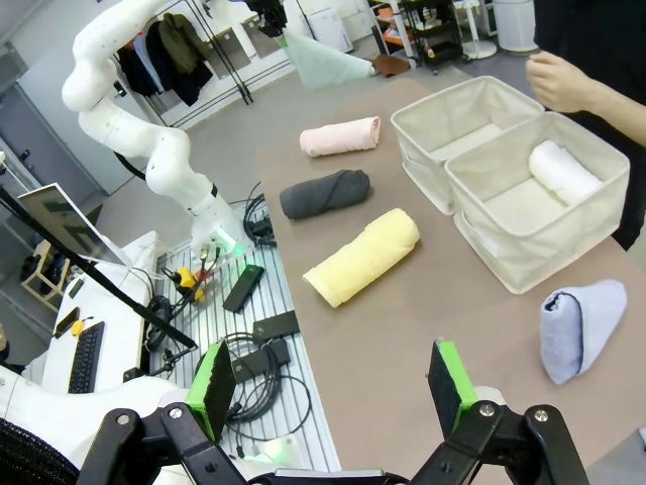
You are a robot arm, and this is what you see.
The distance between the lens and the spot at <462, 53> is 277 centimeters.
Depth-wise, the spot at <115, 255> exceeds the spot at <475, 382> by 51 centimeters.
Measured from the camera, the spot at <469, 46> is 279 centimeters away.
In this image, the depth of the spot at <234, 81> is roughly 405 centimeters.
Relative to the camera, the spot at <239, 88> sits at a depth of 403 centimeters.
